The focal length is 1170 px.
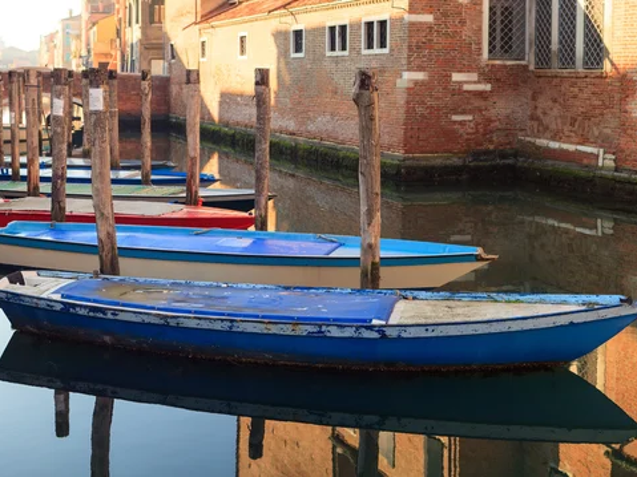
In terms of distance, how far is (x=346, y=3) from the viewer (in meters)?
19.2

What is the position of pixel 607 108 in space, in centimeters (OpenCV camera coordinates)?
(379, -171, 1544)

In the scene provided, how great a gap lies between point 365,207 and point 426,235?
467 cm

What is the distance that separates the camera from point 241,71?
86.7 feet

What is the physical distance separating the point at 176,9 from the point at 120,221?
23.0 m

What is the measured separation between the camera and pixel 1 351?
26.2ft

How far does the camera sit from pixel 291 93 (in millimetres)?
22573

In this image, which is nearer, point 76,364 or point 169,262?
point 76,364

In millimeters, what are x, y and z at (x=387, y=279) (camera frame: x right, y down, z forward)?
(526, 314, 8915)

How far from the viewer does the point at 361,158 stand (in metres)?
8.07

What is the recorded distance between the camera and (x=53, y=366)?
7.54m

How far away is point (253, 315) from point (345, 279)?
6.75 ft

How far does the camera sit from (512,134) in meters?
17.8

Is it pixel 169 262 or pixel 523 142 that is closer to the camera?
pixel 169 262

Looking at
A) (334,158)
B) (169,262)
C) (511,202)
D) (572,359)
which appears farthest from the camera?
(334,158)

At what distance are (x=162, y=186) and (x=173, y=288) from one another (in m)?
6.61

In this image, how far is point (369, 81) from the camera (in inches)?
314

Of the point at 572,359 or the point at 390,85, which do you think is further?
the point at 390,85

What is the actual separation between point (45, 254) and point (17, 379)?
2.80 meters

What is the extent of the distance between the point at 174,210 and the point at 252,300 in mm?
4488

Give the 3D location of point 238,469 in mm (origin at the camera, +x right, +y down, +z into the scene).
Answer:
(-395, 1145, 5788)

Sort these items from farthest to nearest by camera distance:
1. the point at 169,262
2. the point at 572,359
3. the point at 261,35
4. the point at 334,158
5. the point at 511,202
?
1. the point at 261,35
2. the point at 334,158
3. the point at 511,202
4. the point at 169,262
5. the point at 572,359

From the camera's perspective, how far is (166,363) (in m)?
7.40
